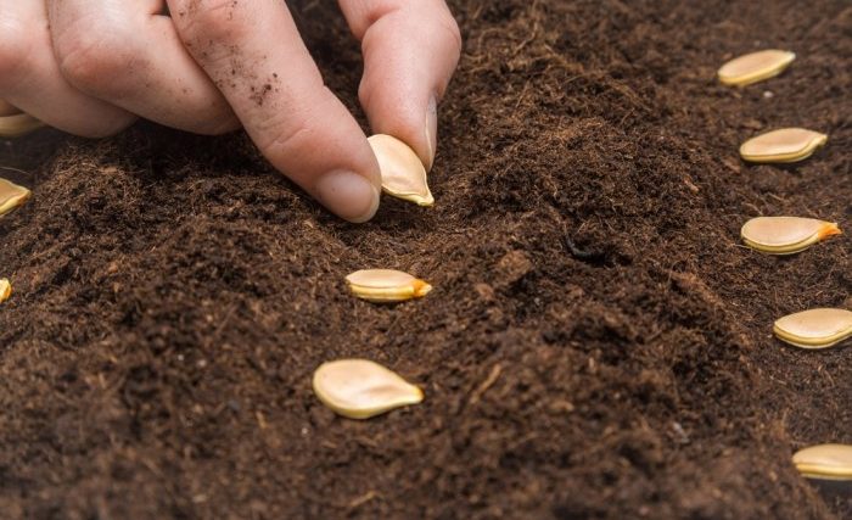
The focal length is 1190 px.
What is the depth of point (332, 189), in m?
0.246
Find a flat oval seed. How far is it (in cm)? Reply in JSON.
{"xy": [362, 389], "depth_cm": 21.5}
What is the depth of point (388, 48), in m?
0.266
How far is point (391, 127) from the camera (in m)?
0.259
